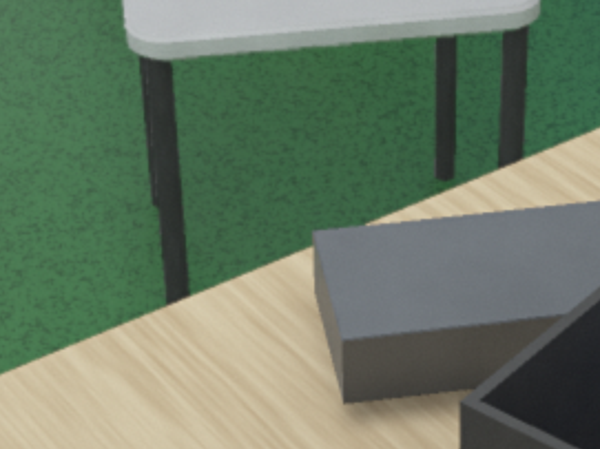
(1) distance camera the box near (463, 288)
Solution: 0.90 metres
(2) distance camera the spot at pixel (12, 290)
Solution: 2.45 metres
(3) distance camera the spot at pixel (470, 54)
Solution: 2.91 metres
